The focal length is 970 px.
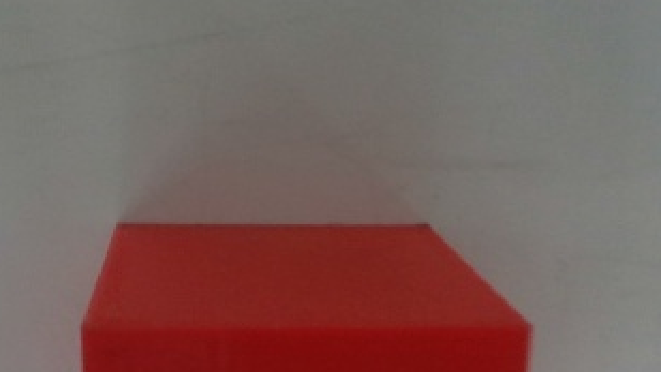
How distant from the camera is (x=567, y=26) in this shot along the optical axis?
14.9 centimetres

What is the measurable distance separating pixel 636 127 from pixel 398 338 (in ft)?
0.22

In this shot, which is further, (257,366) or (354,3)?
(354,3)

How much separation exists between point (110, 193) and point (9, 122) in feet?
0.06

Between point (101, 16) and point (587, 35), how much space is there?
71mm

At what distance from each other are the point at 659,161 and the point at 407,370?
0.230 ft

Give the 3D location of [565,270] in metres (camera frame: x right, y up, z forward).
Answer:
(0.037, -0.014, 0.157)

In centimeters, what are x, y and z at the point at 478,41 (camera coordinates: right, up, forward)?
(2.2, 2.1, 14.7)

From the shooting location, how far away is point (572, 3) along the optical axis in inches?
5.84

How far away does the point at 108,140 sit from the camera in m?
0.14

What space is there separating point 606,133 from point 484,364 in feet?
0.19

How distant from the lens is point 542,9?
0.485ft

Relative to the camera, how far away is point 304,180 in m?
0.15

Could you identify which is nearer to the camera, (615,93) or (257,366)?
(257,366)

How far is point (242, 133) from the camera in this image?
145 mm

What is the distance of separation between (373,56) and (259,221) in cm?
3.0

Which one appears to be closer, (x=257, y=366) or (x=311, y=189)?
(x=257, y=366)

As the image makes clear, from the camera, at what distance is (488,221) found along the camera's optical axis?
15.4cm

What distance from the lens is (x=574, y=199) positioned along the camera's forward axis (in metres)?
0.15

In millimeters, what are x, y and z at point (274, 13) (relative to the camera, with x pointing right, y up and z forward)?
(-8, 25, 142)

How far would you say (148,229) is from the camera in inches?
5.61
